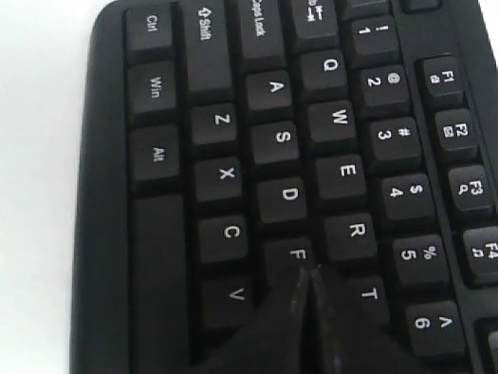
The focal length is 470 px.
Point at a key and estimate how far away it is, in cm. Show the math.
Position in the image: (153, 96)
Edge pixels: (128, 95), (175, 92)
Apparent size = √((175 − 128)² + (95 − 92)²) = 47 px
True size ≈ 1.6 cm
Distance = focal length × true size / apparent size = 470 × 1.6 / 47 = 16.0 cm
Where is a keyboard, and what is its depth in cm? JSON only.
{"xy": [308, 126], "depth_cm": 14.9}
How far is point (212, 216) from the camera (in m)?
0.14
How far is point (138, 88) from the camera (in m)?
0.16
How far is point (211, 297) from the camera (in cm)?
13.5
